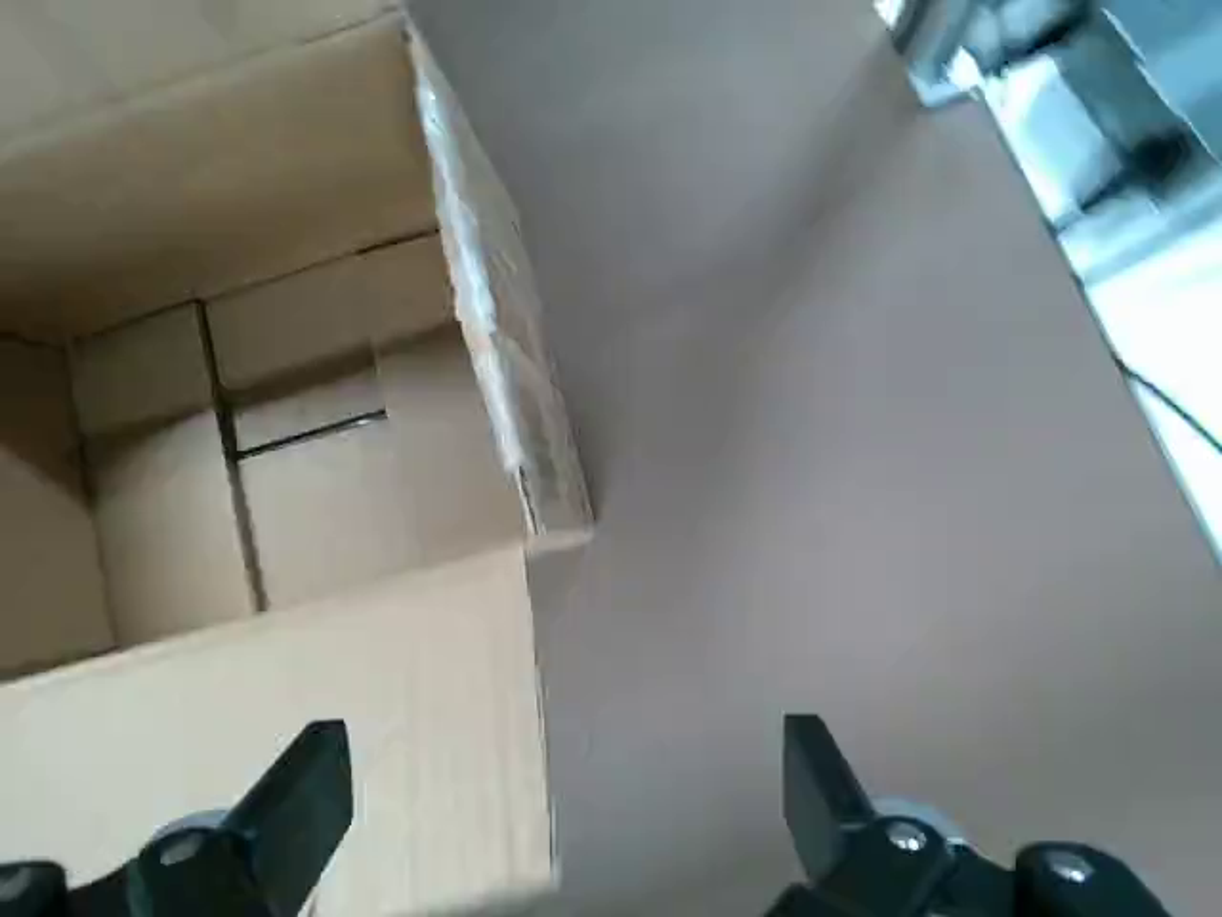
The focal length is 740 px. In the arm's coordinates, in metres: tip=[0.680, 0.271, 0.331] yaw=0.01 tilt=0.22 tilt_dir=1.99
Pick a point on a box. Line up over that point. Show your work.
Box: pixel (289, 440)
Where the gripper would land: (648, 590)
Error right in the image ≈ -0.240 m
Error up in the image ≈ 0.101 m
Image right, in the arm's axes = (cos(yaw), sin(yaw)) = (cos(0.01), sin(0.01)) = (1.000, 0.010)
Image up, in the arm's axes = (-sin(yaw), cos(yaw)) = (-0.010, 1.000)
Move = error right × image right + error up × image up = -0.240 × (1.000, 0.010) + 0.101 × (-0.010, 1.000) = (-0.241, 0.099) m
Goal = tip + move = (0.680, 0.271) + (-0.241, 0.099) = (0.439, 0.370) m
Length of the move = √((-0.241)² + 0.099²) = 0.261 m
Already lined up (within 0.02 m)? 0.261 ≥ 0.02, so no
